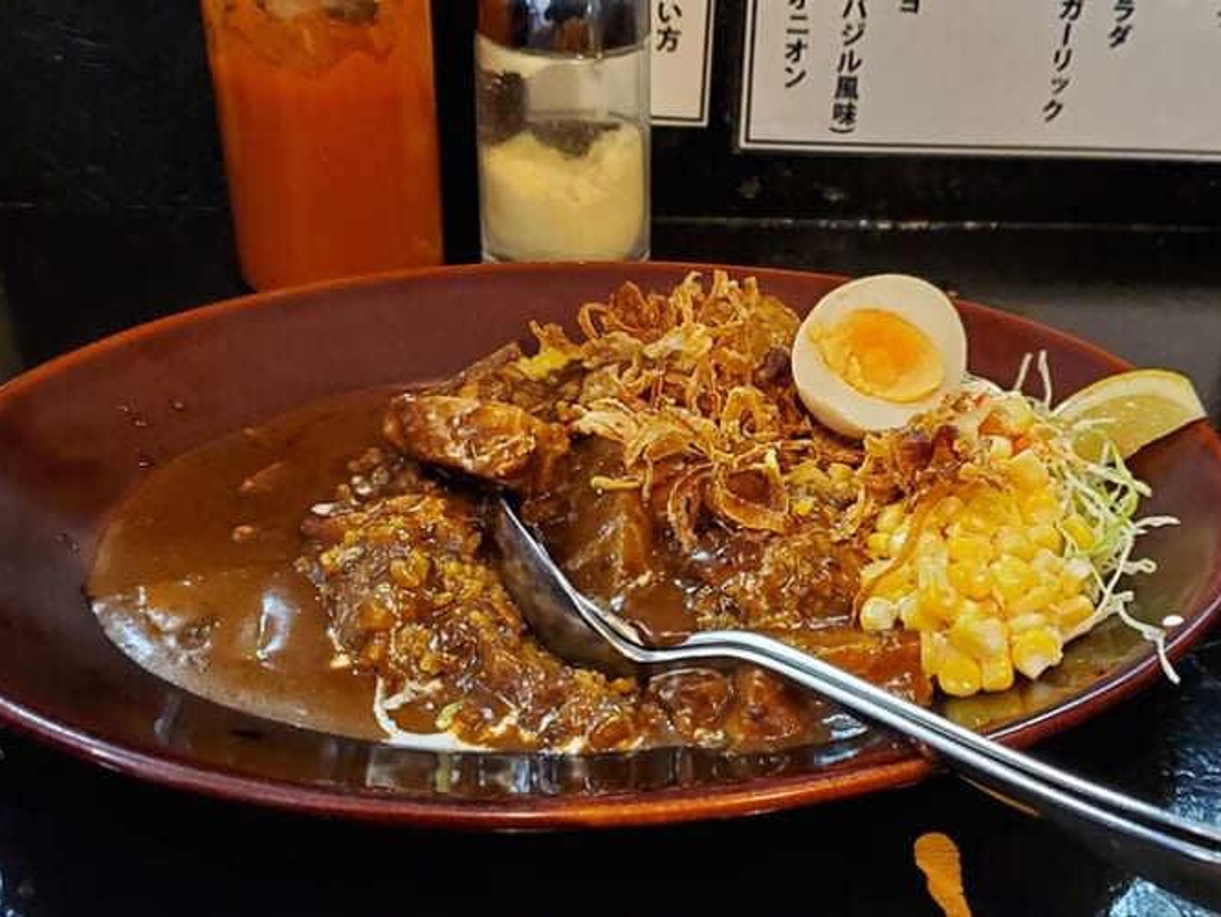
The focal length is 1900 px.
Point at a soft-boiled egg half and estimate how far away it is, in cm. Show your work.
Position in the image: (879, 353)
Endpoints: (798, 393), (956, 314)
Apparent size = sqrt((956 - 798)^2 + (393 - 314)^2) = 177 px
True size ≈ 4.5 cm
Depth = focal length * true size / apparent size = 1900 * 4.5 / 177 = 48.3 cm
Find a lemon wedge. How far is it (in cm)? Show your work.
Position in the image: (1128, 411)
Endpoints: (1060, 422), (1198, 395)
Apparent size = sqrt((1198 - 1060)^2 + (422 - 395)^2) = 141 px
True size ≈ 3.6 cm
Depth = focal length * true size / apparent size = 1900 * 3.6 / 141 = 48.5 cm
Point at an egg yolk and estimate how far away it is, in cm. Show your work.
Position in the image: (882, 356)
Endpoints: (814, 329), (943, 378)
Apparent size = sqrt((943 - 814)^2 + (378 - 329)^2) = 138 px
True size ≈ 3.5 cm
Depth = focal length * true size / apparent size = 1900 * 3.5 / 138 = 48.2 cm
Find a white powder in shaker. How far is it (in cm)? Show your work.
Position in the image: (563, 198)
Endpoints: (483, 204), (644, 189)
Apparent size = sqrt((644 - 483)^2 + (204 - 189)^2) = 162 px
True size ≈ 4.7 cm
Depth = focal length * true size / apparent size = 1900 * 4.7 / 162 = 55.1 cm
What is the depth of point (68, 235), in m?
0.602
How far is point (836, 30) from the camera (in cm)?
59.8
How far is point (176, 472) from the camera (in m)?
0.471
